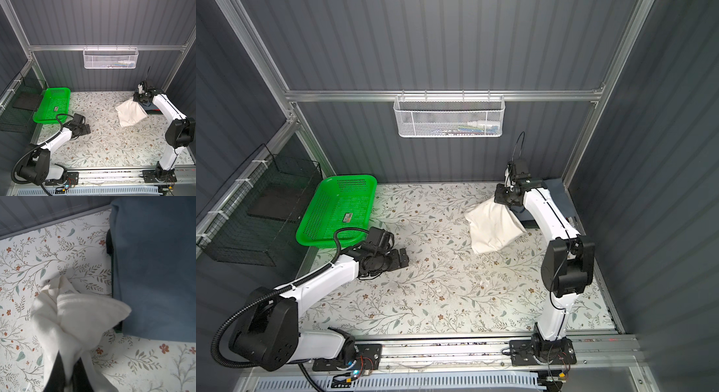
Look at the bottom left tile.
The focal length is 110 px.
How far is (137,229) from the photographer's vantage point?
0.557ft

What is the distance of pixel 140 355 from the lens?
0.264m

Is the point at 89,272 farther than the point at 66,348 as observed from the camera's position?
Yes

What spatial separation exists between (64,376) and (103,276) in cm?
23.8

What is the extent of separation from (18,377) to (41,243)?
1.192 feet

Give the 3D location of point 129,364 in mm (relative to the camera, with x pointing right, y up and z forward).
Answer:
(63, -141, 263)

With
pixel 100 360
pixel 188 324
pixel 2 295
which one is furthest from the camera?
pixel 2 295

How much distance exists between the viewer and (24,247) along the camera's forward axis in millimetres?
299

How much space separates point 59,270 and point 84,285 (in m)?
0.082

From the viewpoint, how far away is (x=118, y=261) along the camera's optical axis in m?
0.194

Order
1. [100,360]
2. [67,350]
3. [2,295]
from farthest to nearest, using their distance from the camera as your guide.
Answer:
[2,295] > [100,360] > [67,350]

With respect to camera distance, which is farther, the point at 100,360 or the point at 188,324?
the point at 100,360

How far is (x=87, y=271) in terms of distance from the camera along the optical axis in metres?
0.286

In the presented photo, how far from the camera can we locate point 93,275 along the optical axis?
284 millimetres

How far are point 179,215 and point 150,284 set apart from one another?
9.5cm

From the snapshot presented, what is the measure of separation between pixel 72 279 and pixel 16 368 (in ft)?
0.916

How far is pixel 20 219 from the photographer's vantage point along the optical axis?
0.289 meters

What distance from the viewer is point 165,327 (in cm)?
18.5

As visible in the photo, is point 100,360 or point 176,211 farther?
point 100,360

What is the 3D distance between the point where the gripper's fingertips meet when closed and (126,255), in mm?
152

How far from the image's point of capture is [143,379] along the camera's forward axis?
26.0 cm

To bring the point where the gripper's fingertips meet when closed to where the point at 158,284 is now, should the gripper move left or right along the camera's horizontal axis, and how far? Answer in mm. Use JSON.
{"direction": "right", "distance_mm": 104}

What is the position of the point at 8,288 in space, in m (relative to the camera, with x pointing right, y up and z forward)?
(-0.278, 0.017, 0.287)

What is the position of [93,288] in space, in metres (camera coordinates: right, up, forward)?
(-0.013, 0.013, 0.281)

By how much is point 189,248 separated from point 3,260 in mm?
441

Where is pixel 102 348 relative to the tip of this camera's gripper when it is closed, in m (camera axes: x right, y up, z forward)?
(0.032, -0.069, 0.175)

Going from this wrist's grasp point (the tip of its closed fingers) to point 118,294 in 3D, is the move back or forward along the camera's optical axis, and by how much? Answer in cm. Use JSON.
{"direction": "forward", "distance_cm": 12.6}
